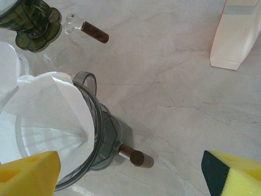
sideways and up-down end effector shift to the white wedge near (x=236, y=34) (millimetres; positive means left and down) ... (-170, -52)
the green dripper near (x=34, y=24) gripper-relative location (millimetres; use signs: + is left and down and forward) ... (149, -66, 205)
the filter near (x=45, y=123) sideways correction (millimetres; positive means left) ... 96
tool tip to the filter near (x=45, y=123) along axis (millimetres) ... 81
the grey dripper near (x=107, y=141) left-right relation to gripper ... left
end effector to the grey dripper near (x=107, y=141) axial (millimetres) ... 97
